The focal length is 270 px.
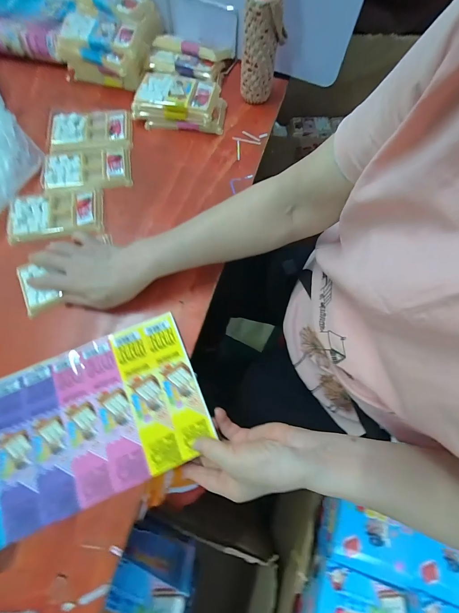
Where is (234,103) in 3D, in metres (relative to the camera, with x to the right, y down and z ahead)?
(0.009, -0.382, 0.508)

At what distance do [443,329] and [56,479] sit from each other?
40.1 centimetres

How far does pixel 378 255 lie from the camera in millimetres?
232

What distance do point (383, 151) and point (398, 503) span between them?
31.0 cm

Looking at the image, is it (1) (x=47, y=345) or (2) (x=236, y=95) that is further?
(1) (x=47, y=345)

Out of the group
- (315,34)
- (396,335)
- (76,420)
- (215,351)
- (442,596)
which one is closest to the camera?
(396,335)

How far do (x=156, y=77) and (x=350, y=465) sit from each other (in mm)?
655

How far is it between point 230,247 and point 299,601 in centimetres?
68.4

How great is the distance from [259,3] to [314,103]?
1.988 feet

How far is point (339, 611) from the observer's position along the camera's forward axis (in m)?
0.469

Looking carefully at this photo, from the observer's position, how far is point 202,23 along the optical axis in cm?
53.1

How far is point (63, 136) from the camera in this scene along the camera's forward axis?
1.516 feet

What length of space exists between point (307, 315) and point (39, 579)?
0.424 meters

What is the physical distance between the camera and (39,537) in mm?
289

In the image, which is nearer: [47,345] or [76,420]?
[76,420]

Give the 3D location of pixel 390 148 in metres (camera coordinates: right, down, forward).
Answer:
(0.120, -0.118, 0.202)

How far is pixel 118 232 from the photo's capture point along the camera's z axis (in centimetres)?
42.6

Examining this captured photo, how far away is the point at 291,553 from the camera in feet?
1.928

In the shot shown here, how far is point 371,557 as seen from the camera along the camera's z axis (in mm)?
549

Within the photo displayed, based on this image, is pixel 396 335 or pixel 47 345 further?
pixel 47 345

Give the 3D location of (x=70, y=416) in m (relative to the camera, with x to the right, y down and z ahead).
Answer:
(-0.190, 0.132, 0.323)

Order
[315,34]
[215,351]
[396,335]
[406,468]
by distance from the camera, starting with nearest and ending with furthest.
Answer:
1. [396,335]
2. [406,468]
3. [315,34]
4. [215,351]

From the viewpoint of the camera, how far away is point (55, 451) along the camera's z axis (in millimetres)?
314
